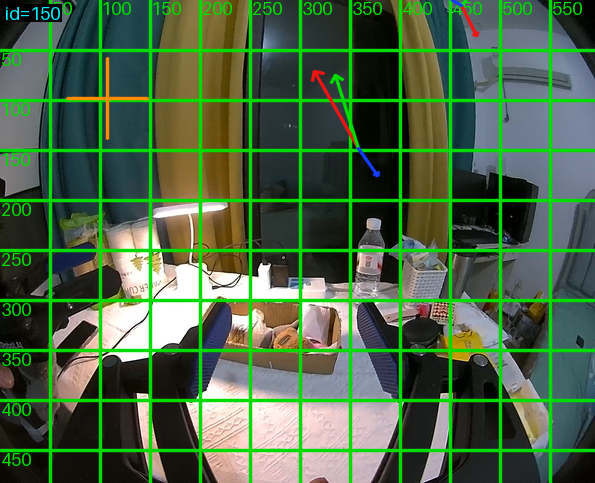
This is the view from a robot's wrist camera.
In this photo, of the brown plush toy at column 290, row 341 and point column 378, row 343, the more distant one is the brown plush toy at column 290, row 341.
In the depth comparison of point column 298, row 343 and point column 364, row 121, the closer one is point column 298, row 343.
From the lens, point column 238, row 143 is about 65.1 cm away.
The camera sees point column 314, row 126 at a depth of 92.0 cm.
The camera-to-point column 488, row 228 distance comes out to 127.8 cm.
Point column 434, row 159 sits 87.0 cm from the camera.
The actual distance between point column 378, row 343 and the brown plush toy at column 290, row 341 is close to 30.5 cm.
